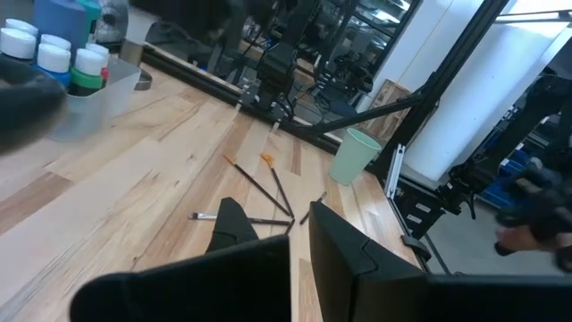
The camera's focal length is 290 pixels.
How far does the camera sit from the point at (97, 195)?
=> 12.1 in
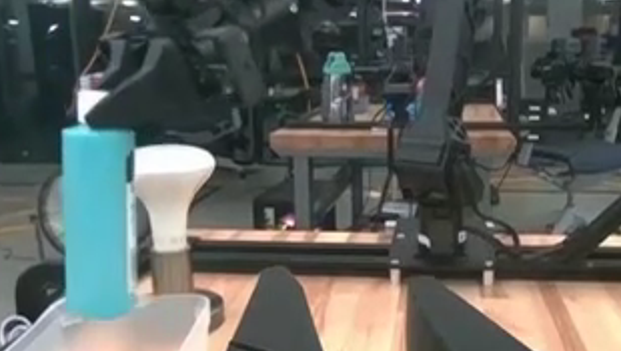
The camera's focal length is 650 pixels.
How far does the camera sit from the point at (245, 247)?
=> 33.1 in
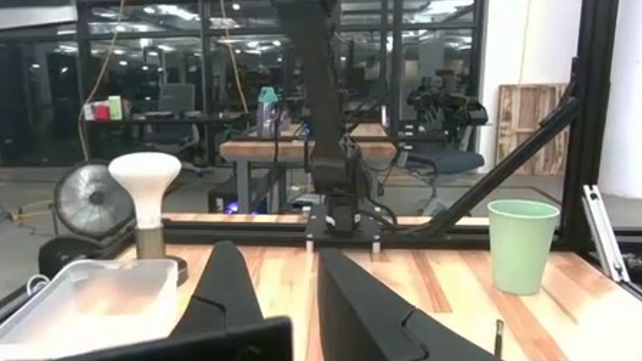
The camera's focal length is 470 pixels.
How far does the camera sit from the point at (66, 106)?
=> 162.0 in
